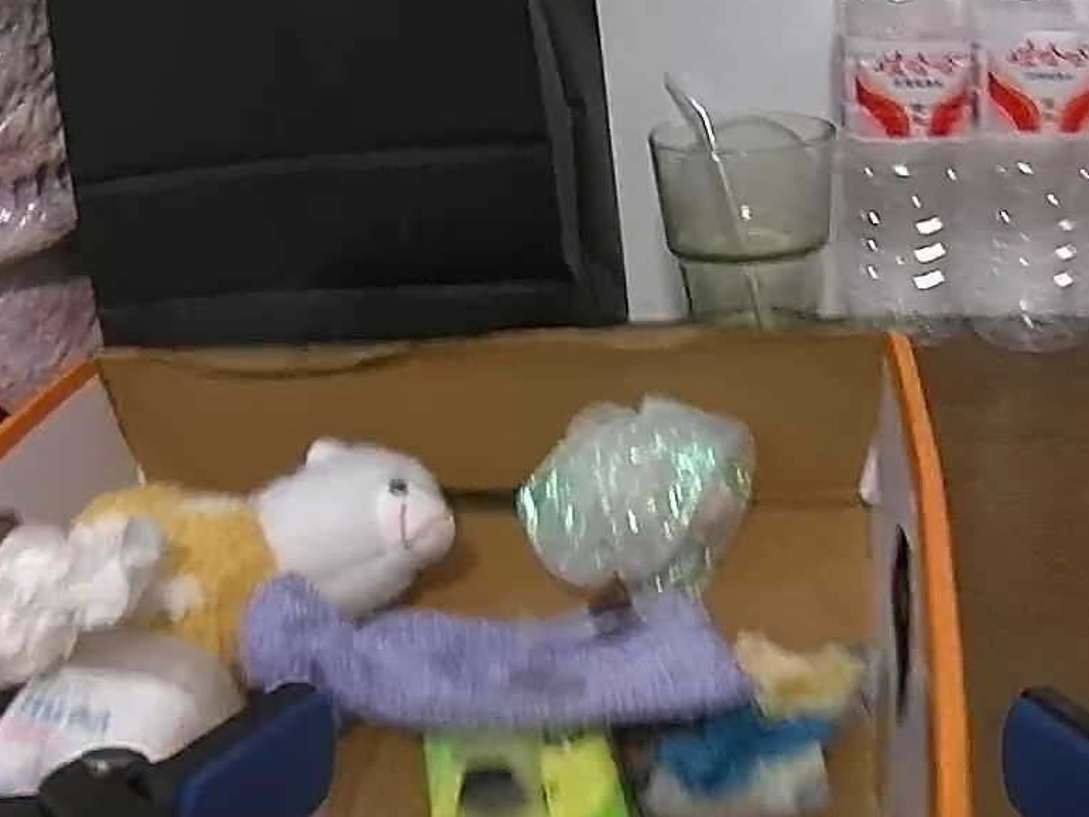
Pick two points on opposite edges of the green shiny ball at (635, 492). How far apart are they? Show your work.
Actual size ≈ 6.9 cm
Edges: (582, 591), (685, 403)
Apparent size = √((685 - 582)² + (591 - 403)²) = 214 px
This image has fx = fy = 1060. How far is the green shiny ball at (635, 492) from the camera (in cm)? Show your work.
Depth = focal length × actual size / apparent size = 1060 × 6.9 / 214 = 34.2 cm
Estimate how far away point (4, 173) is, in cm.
45.2
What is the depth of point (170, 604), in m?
0.283
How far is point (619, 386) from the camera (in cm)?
37.2
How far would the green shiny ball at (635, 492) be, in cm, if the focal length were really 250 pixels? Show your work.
Depth = focal length × actual size / apparent size = 250 × 6.9 / 214 = 8.1 cm
